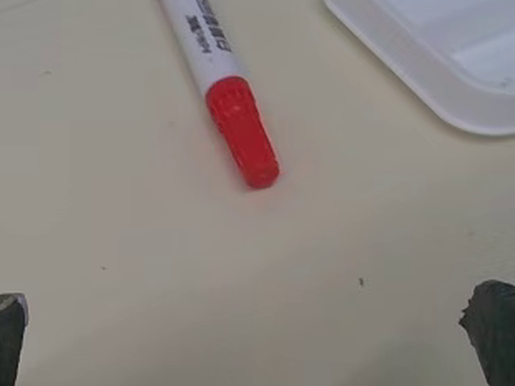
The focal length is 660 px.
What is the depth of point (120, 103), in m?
0.200
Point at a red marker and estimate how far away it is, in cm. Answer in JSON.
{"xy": [215, 64], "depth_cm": 19.5}
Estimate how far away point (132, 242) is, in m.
0.170
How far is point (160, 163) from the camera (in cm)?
18.6
